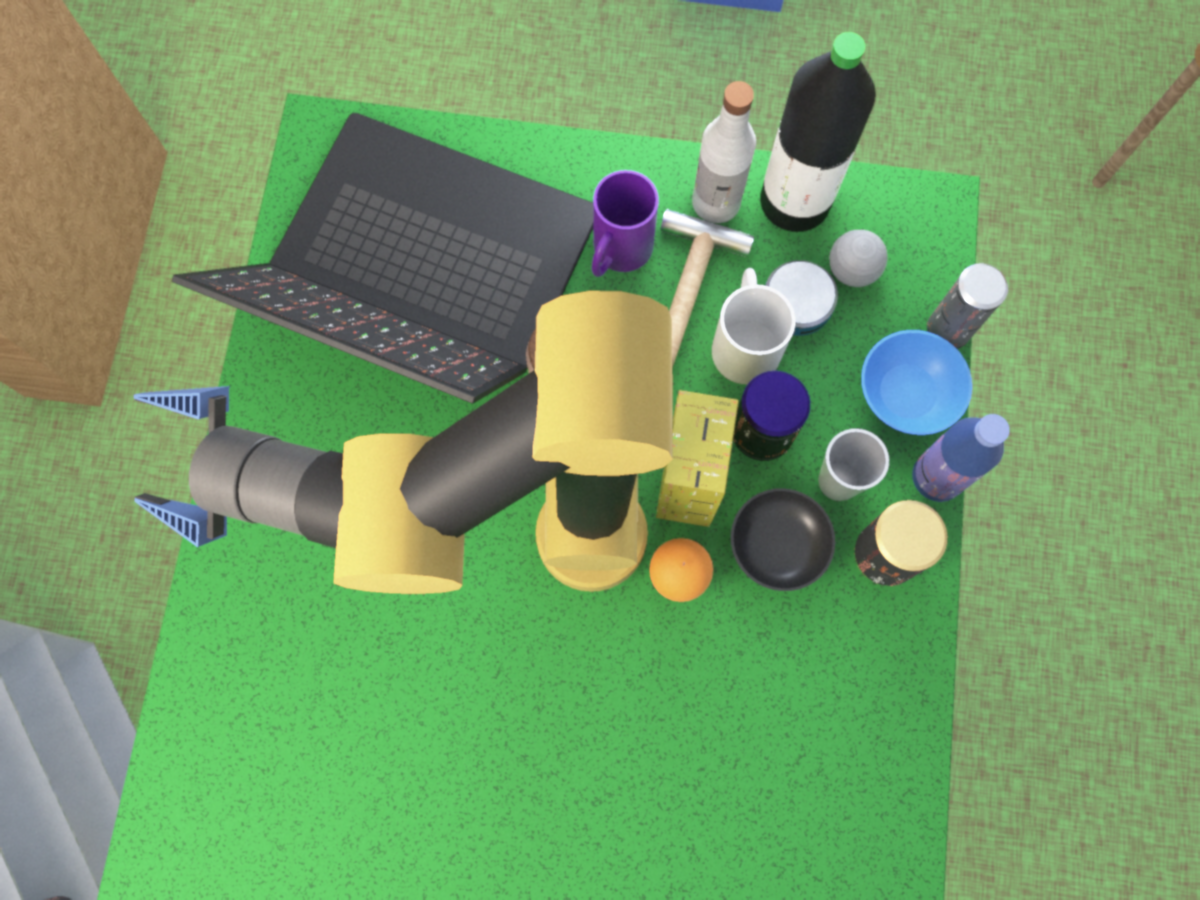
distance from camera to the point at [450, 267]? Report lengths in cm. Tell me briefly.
Roughly 137 centimeters.
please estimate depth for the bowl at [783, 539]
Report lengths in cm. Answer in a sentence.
Its depth is about 129 centimeters.
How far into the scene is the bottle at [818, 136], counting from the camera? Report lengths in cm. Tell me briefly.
Maybe 119 centimeters.
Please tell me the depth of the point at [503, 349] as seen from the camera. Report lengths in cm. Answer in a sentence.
It's roughly 134 centimeters from the lens.
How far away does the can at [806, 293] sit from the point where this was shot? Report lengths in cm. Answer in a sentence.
It's about 134 centimeters away.
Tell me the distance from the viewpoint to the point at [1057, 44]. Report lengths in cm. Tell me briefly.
Roughly 250 centimeters from the viewpoint.
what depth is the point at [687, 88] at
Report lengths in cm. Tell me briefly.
Approximately 247 centimeters.
